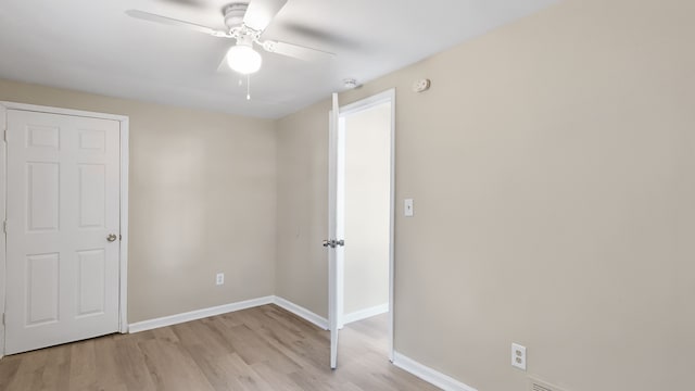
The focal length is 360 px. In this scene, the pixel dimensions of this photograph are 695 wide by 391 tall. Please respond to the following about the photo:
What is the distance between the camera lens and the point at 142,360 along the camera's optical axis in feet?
9.30

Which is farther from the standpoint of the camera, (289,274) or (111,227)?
(289,274)

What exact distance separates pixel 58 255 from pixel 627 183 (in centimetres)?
405

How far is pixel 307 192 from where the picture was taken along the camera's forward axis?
3.80m

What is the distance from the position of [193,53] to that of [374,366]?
8.36 ft

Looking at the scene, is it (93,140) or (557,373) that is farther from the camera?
(93,140)

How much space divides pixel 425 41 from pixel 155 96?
8.16 feet

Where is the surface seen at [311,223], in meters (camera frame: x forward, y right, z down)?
(3.74, -0.38, 0.29)

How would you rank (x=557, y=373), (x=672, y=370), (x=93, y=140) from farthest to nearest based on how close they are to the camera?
1. (x=93, y=140)
2. (x=557, y=373)
3. (x=672, y=370)

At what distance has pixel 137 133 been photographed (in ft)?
11.3

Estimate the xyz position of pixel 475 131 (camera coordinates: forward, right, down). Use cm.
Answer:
(219, 78, -39)

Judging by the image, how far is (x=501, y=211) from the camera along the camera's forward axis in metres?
2.06

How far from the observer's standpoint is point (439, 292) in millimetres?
2412

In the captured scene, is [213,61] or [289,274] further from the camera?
[289,274]

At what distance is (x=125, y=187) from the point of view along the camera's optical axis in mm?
3375

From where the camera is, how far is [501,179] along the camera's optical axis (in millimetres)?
2057

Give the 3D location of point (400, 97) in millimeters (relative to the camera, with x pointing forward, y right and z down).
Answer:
(2674, 391, -730)

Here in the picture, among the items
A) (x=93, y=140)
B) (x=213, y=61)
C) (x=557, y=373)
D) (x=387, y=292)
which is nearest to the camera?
(x=557, y=373)

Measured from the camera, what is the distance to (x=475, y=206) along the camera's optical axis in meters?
2.19

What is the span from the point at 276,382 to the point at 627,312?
6.87ft

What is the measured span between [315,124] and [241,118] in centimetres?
98

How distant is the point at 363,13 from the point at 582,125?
1.20m

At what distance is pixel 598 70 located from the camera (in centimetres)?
166
